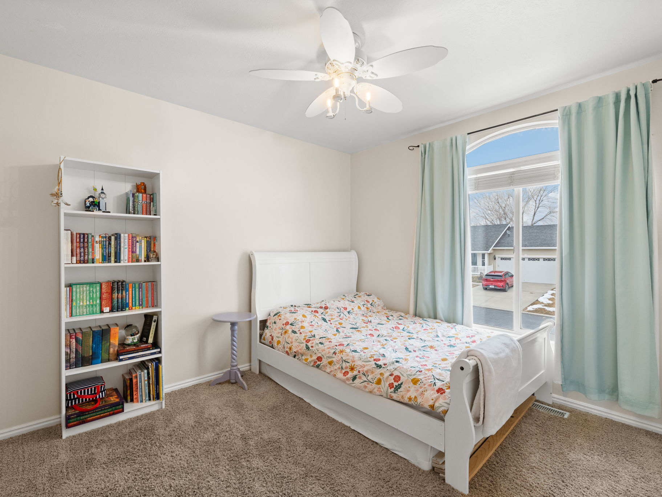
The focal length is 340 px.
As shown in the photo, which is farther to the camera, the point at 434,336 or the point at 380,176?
the point at 380,176

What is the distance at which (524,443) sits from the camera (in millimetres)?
2227

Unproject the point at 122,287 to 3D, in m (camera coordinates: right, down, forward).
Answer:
(-1.55, 0.29, 2.47)

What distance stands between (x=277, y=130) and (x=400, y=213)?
1.65 meters

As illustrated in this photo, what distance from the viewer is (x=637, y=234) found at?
93.7 inches

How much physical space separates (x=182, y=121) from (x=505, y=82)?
2726mm

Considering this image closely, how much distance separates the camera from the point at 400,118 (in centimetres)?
336

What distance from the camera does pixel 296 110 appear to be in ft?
10.3

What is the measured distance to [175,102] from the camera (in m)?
2.95

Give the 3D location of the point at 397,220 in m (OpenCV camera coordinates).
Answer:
(0.76, -0.33, 3.95)

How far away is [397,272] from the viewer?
3971 mm

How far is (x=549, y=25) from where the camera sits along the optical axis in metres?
2.05

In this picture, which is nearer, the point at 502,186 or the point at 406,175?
the point at 502,186

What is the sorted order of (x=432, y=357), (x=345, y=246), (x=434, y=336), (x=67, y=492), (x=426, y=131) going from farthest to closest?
(x=345, y=246)
(x=426, y=131)
(x=434, y=336)
(x=432, y=357)
(x=67, y=492)

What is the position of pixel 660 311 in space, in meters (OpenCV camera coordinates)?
(2.22, 0.43, 2.38)

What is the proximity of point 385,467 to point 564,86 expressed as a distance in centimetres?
308

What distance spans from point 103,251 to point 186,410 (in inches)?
53.2

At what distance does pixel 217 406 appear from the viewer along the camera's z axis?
266 centimetres

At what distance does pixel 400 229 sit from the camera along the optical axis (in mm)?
3923

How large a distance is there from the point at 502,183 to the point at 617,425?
2050 mm

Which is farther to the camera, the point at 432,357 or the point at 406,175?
the point at 406,175

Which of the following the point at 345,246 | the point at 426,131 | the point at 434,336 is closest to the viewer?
the point at 434,336

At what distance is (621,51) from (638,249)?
133cm
